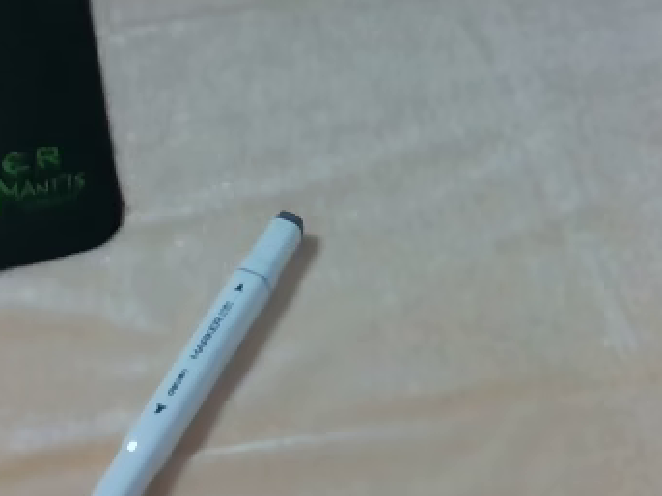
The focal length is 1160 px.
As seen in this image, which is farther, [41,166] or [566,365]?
[41,166]

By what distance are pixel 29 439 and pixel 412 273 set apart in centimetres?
16.0

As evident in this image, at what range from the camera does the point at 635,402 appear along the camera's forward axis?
420mm

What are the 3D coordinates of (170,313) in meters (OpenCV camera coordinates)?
(-0.064, 0.026, 0.464)

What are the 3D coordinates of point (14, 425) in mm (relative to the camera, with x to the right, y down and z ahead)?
(-117, 66, 435)

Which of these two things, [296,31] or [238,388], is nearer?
[238,388]

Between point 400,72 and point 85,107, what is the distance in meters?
0.15

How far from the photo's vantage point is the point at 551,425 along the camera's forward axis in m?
0.42

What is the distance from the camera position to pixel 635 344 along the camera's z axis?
1.434 ft

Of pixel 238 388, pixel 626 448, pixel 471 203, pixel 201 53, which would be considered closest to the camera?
pixel 626 448

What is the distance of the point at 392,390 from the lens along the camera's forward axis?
43.1 centimetres

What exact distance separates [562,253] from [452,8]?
0.17m

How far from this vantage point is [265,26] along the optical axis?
1.897 ft

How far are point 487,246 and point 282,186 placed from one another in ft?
0.31

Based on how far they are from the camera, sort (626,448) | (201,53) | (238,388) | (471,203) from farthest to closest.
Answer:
(201,53), (471,203), (238,388), (626,448)

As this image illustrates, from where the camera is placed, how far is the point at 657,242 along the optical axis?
46.9cm

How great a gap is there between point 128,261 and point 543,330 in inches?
6.76

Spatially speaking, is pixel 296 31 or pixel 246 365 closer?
pixel 246 365

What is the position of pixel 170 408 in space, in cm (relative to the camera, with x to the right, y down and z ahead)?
(-5.7, 5.7, 41.5)

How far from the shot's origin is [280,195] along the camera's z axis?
1.645 ft

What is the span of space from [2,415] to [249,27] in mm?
236

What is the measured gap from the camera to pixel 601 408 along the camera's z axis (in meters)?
0.42

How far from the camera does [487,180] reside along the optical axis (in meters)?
0.50
